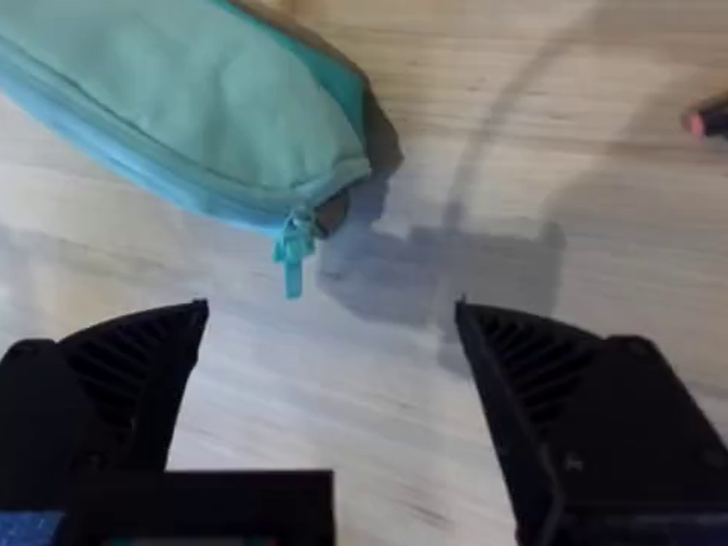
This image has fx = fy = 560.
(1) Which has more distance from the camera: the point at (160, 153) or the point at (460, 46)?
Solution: the point at (460, 46)
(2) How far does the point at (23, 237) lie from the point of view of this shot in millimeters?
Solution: approximately 374 millimetres
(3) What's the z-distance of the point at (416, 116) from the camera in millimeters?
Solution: approximately 248 millimetres
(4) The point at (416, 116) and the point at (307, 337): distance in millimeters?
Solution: approximately 132 millimetres
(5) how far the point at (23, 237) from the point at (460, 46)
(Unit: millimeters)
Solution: approximately 320 millimetres
